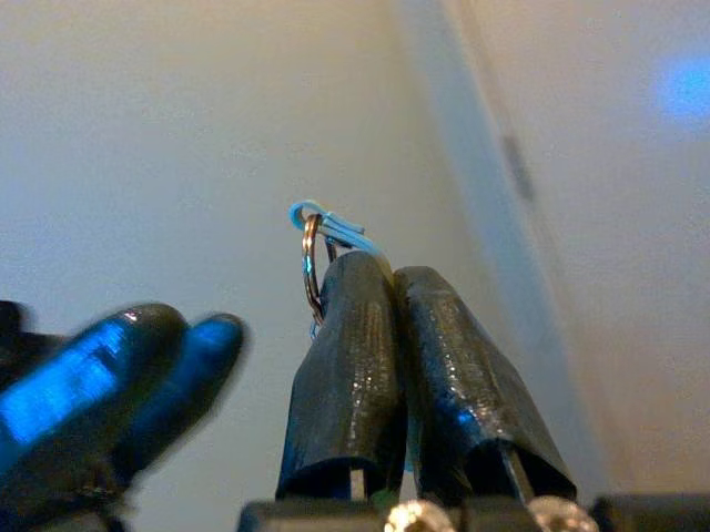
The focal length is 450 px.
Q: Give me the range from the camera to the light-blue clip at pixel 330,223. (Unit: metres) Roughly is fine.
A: 0.12 m
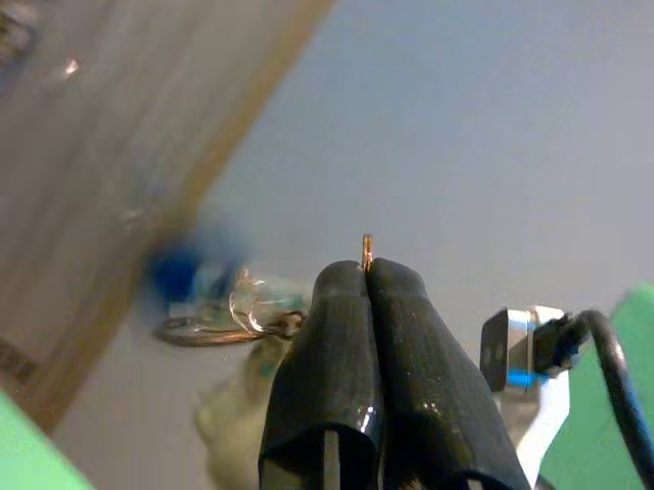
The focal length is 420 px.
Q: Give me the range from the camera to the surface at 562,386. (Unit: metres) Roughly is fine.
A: 0.17 m
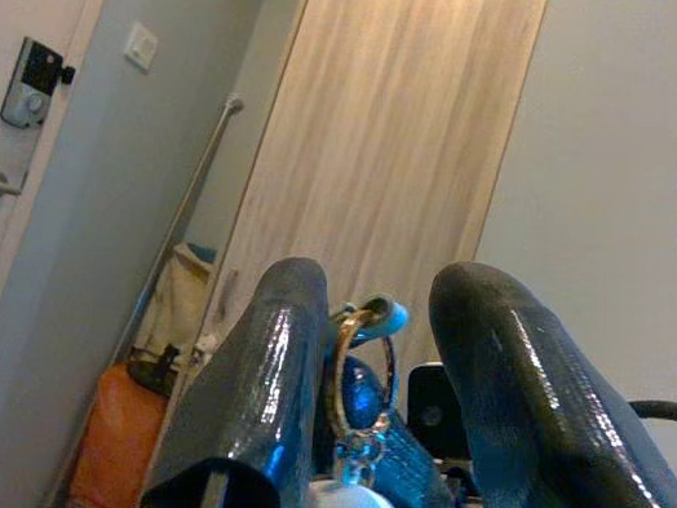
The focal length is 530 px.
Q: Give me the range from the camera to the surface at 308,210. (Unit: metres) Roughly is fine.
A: 1.01 m
